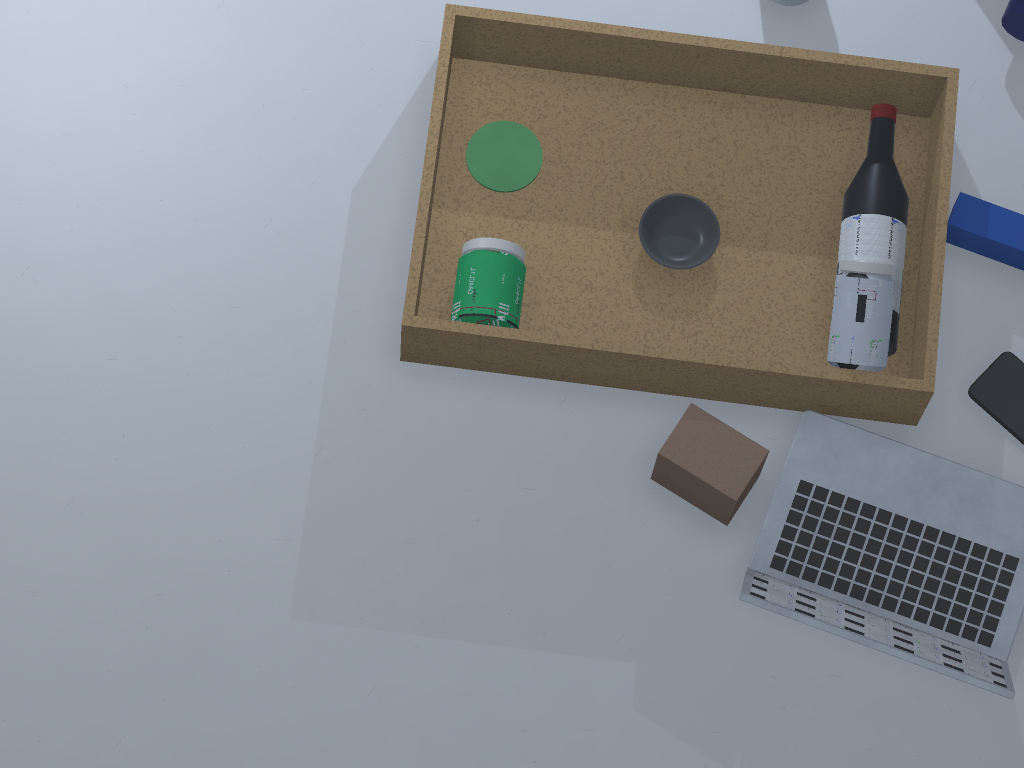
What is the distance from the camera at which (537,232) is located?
374.6 cm

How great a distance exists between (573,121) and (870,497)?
57.2cm

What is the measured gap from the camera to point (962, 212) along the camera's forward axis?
12.222ft

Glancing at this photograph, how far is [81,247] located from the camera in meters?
3.717

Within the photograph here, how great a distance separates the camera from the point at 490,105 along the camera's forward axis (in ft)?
12.456

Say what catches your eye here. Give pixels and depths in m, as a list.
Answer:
- coaster (504, 156): 3.772 m
- laptop (894, 552): 3.628 m

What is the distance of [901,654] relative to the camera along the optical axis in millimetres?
3415

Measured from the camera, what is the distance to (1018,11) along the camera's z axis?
12.389ft

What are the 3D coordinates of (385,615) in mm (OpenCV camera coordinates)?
(-142, 259, 3590)

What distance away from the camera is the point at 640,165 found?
3.780m

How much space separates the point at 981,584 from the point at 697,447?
1.191 feet

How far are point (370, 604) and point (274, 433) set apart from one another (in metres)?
0.230

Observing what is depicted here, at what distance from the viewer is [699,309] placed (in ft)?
12.218

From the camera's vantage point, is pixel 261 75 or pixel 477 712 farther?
pixel 261 75

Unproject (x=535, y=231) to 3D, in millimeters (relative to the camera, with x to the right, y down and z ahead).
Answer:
(27, -178, 3747)

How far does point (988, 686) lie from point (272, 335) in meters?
0.915
